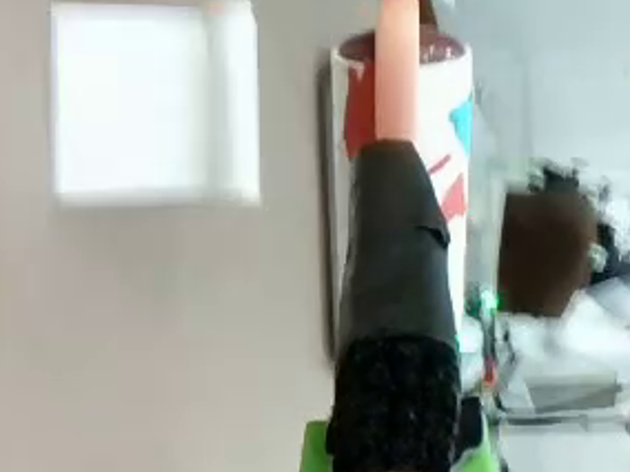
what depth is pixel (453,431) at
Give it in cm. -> 12.1 cm
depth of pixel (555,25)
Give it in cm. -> 381.5 cm
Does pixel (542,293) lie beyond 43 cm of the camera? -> Yes
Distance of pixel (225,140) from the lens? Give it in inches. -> 17.2 in
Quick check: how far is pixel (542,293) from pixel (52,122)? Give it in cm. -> 67.1 cm
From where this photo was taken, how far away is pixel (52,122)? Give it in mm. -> 413 mm
